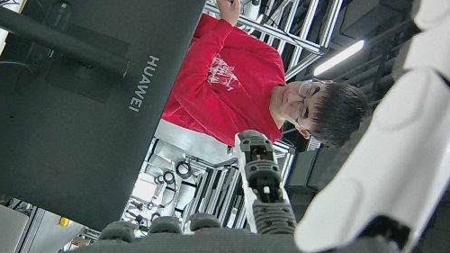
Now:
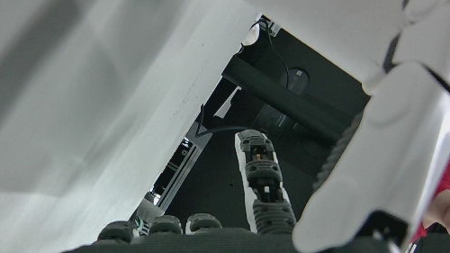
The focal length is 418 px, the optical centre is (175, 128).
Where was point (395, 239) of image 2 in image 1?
on the gripper
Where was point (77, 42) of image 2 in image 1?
out of view
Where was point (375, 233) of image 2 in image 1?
on the gripper
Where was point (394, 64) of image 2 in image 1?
on the gripper
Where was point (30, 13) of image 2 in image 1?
out of view
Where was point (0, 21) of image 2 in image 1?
out of view
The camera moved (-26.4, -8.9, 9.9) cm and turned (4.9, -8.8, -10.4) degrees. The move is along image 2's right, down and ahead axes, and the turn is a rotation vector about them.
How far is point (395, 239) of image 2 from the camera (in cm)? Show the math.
Match in image 1: it moves with the camera, so can't triangulate
Depth ≈ 8.1 cm
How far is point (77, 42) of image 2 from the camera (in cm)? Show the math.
Match in image 1: out of view, so can't triangulate
Depth ≈ 14.7 cm
